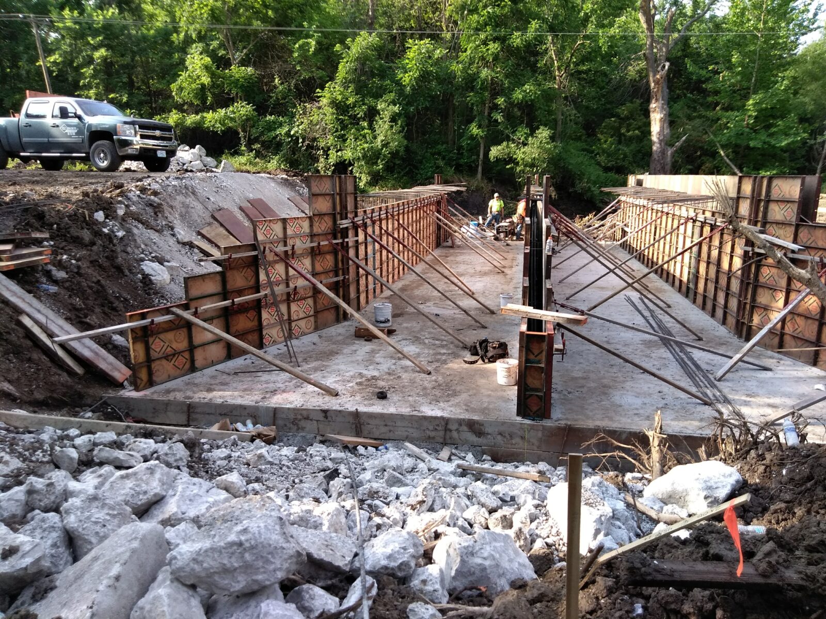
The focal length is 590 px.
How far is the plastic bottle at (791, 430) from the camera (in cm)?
681.4
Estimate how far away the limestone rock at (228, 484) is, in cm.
596.5
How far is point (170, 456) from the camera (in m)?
6.680
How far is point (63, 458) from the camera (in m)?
5.992
